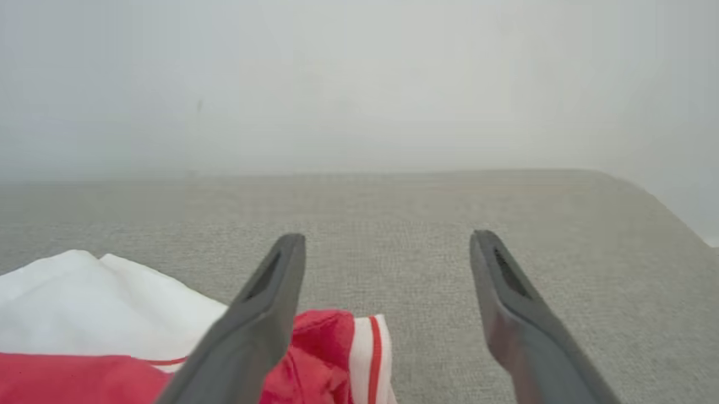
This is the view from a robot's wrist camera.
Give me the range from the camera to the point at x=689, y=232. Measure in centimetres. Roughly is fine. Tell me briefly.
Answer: Approximately 36 cm.
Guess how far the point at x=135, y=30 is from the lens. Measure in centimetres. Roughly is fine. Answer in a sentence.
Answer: I'd estimate 50 cm.
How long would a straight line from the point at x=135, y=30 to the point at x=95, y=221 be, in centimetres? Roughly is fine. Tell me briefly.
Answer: Around 27 cm, point to point.
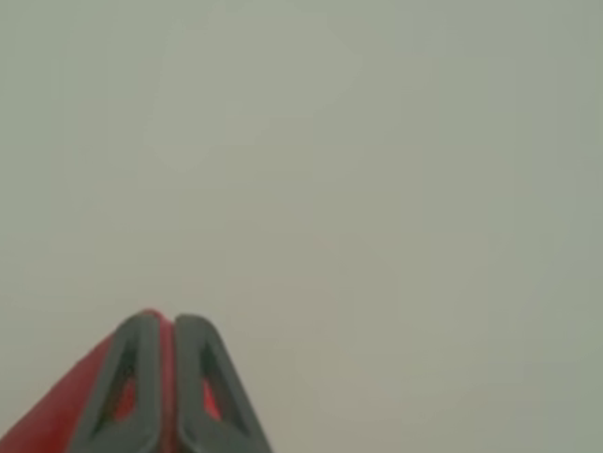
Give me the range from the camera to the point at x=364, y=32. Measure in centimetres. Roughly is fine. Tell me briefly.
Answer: Approximately 31 cm.
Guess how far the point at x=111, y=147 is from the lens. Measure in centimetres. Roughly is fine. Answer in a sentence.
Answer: I'd estimate 26 cm.
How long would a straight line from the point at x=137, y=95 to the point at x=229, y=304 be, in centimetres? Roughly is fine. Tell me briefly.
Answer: Around 11 cm, point to point.
